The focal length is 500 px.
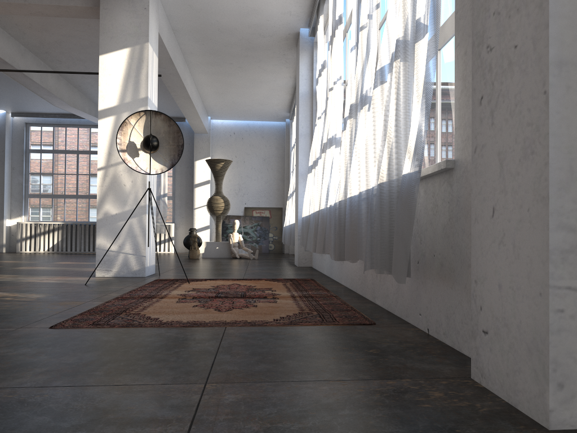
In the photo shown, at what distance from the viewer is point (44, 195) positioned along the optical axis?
14466mm

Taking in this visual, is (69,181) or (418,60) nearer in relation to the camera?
(418,60)

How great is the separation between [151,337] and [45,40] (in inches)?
334

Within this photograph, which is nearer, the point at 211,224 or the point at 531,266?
the point at 531,266

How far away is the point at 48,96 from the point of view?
10.7 meters

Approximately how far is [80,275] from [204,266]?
2380 mm

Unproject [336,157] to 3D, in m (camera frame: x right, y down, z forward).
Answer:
(0.31, -0.80, 5.70)

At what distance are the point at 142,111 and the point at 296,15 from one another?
11.3 feet

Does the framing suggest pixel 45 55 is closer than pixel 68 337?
No

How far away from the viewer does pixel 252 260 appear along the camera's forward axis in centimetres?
1052

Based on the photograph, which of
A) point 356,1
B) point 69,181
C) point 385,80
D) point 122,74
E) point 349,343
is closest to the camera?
point 349,343

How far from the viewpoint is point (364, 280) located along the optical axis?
4.19 m

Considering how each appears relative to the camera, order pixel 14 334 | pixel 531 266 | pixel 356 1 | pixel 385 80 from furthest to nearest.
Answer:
1. pixel 356 1
2. pixel 385 80
3. pixel 14 334
4. pixel 531 266

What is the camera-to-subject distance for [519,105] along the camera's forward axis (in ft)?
4.86

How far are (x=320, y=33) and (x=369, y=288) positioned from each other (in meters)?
4.45

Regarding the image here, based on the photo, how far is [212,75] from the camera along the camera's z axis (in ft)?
35.4

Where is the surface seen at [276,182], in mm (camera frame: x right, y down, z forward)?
(-1000, -1370, 15187)

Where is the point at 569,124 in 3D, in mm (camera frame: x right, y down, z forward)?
(695, -275, 1334)

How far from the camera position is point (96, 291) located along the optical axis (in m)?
4.44

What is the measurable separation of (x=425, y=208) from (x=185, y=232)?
12949mm

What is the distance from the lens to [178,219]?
1487cm

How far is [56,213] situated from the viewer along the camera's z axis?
14487 millimetres

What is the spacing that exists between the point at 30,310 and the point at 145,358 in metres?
1.74
